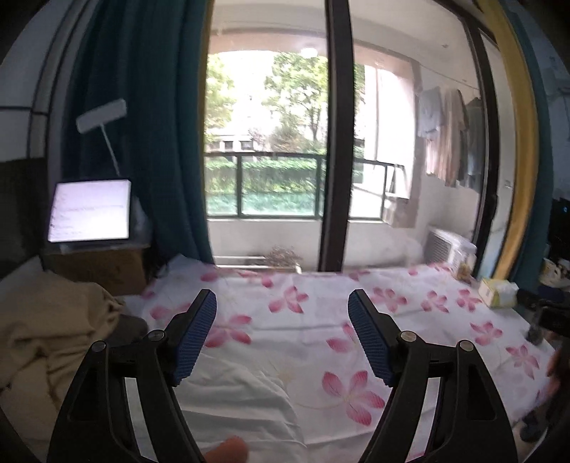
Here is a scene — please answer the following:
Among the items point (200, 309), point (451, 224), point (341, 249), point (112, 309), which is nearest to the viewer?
point (200, 309)

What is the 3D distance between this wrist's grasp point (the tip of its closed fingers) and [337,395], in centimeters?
24.4

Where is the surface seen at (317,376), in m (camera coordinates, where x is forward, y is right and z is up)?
(0.285, 0.055, -0.222)

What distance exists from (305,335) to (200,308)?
33.5 cm

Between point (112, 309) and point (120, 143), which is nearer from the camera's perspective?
point (112, 309)

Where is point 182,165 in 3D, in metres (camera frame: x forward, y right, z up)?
(0.453, -0.231, 0.157)

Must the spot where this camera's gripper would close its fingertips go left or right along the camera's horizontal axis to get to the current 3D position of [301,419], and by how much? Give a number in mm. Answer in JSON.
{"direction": "right", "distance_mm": 26}

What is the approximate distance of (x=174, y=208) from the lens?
1.633ft

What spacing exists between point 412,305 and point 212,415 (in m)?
0.47

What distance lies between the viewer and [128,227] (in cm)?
41.9

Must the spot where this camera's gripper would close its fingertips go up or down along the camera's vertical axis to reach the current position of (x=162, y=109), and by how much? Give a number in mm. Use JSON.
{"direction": "up", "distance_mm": 320}

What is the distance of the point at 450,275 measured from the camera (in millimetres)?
547

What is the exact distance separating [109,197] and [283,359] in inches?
20.68

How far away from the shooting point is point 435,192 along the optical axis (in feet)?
6.45

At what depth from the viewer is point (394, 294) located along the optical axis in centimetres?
49.0

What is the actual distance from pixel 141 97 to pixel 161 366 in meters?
0.62

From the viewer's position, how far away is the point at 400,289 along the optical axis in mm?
509

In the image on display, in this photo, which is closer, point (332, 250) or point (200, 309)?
point (200, 309)

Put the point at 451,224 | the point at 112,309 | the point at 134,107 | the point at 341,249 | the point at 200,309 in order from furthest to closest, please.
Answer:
the point at 451,224
the point at 341,249
the point at 134,107
the point at 112,309
the point at 200,309

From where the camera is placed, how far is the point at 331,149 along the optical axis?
60.6cm

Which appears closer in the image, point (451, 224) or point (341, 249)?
point (341, 249)

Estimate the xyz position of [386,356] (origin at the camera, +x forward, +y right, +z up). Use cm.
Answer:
(6.6, 3.9, -4.6)

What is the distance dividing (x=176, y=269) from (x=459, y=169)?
169.1cm

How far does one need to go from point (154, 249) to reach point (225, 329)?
338 millimetres

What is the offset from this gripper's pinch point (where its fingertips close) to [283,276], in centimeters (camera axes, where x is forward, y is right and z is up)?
(46.0, 0.2, -8.3)

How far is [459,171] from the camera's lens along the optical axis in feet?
3.63

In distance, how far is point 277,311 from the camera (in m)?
0.45
